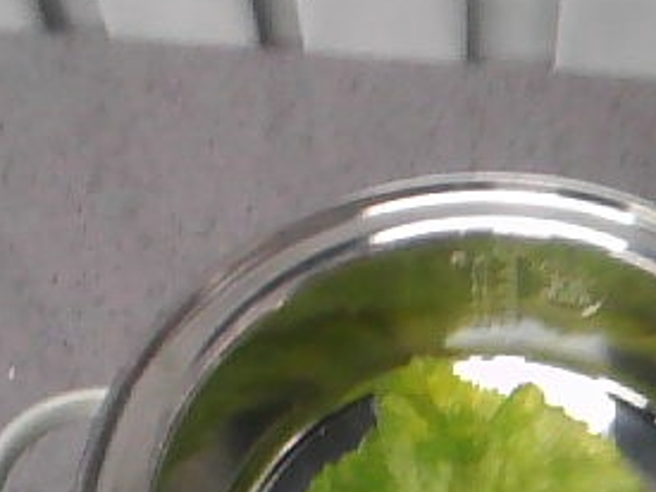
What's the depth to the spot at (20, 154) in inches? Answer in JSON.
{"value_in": 25.2}

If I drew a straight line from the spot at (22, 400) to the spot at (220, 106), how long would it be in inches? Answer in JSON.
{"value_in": 7.6}

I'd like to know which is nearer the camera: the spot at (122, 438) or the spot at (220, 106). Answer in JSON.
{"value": "spot at (122, 438)"}

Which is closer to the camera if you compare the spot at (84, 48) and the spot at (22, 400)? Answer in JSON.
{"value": "spot at (22, 400)"}

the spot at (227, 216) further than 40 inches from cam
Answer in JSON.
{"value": false}

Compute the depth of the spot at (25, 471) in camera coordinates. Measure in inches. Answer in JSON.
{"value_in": 20.3}

